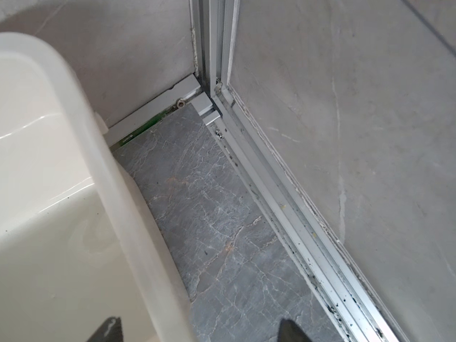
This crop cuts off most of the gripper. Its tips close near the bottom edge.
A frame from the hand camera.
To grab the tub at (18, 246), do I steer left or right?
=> left
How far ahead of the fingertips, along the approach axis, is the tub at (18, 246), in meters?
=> 0.159
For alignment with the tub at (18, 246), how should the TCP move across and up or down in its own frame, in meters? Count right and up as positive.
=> (-0.215, -0.089)
